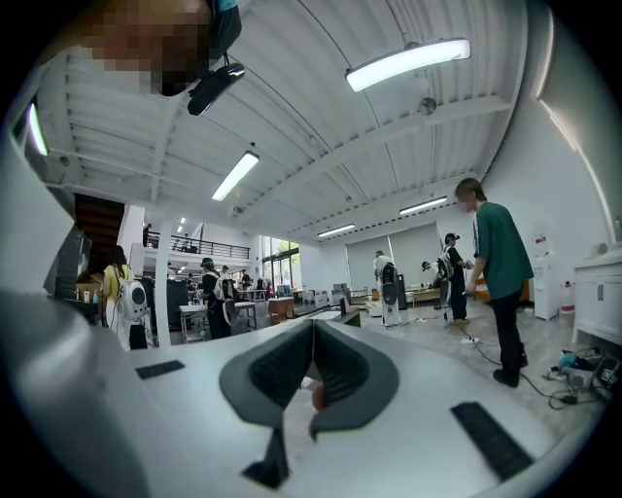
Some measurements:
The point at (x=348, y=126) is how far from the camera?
151 cm
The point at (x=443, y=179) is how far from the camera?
246 cm
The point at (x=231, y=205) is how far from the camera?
294 cm
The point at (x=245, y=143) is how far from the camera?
156 cm
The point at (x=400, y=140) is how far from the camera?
167 cm
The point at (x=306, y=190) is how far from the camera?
280 cm
